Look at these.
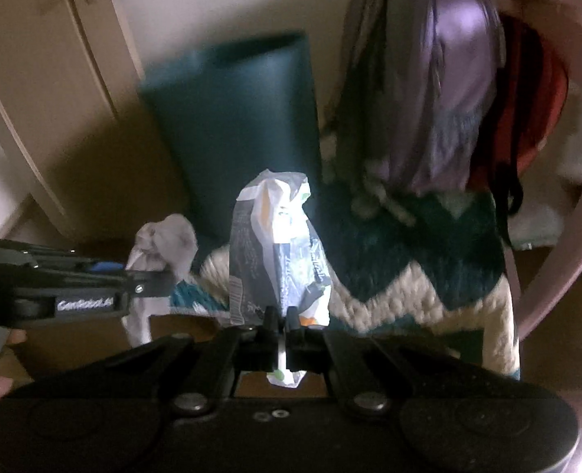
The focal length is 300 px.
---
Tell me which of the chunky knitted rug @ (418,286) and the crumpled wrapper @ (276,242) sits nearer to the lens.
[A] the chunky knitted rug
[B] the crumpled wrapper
B
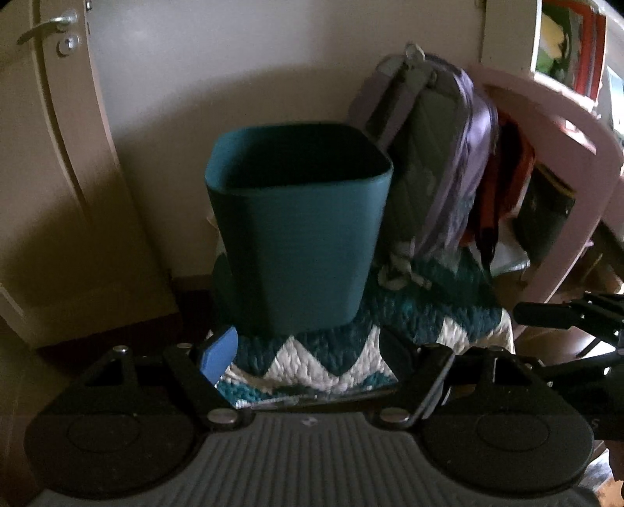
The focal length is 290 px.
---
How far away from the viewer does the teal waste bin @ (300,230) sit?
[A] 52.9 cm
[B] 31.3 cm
B
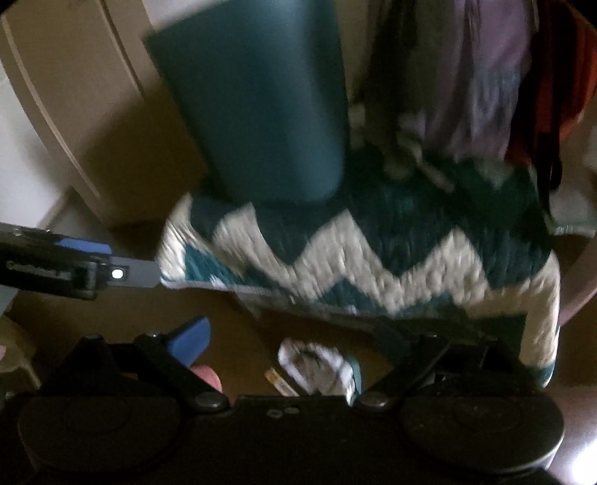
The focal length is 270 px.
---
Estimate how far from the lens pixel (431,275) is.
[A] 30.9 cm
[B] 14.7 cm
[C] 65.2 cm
A
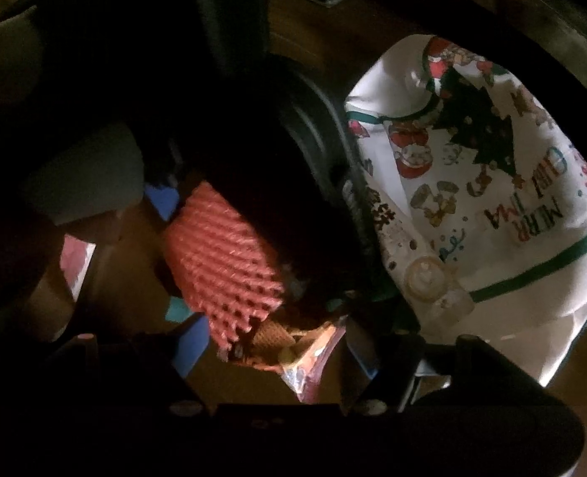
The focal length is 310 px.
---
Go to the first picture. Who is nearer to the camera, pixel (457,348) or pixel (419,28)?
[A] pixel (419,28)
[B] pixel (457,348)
A
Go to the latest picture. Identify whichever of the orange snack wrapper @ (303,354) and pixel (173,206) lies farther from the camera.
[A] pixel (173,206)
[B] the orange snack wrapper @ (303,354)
A
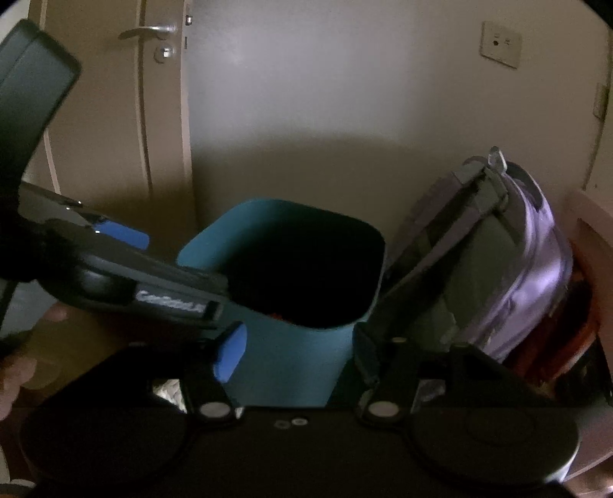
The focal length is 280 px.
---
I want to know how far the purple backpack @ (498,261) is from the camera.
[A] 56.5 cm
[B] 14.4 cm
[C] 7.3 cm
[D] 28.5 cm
D
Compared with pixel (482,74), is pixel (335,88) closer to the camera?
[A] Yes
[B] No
B
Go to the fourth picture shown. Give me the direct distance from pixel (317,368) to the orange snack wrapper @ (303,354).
1.5 cm
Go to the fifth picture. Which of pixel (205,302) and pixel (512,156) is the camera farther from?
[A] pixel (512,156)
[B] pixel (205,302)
A
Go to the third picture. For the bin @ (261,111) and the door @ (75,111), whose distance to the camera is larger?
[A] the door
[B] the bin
A
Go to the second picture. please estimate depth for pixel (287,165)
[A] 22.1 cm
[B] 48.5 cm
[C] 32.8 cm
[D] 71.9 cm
B
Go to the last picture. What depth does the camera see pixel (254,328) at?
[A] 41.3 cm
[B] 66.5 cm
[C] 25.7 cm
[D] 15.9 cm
C
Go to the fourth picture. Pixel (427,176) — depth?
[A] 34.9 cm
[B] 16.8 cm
B
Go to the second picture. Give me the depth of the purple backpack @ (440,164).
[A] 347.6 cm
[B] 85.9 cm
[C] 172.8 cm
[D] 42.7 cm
D
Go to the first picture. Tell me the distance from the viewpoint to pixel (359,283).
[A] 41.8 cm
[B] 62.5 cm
A
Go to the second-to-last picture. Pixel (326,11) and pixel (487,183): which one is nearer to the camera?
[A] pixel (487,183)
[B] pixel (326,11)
A
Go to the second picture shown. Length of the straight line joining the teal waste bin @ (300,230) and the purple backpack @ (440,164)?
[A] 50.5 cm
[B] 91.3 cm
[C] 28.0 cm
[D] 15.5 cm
C
